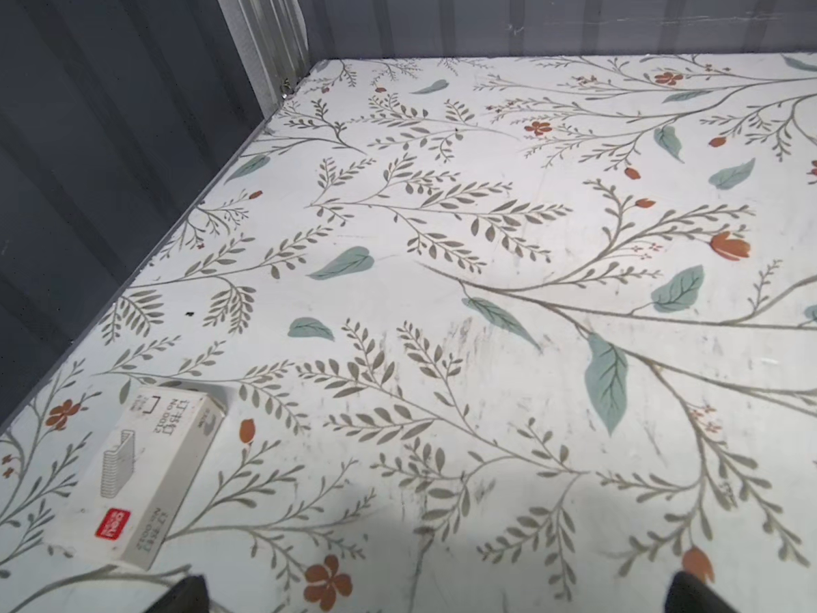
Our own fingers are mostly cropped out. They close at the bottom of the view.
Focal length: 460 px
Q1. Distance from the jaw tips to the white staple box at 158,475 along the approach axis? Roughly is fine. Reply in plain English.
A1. Estimated 0.06m.

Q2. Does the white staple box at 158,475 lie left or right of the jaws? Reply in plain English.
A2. Easy: left.

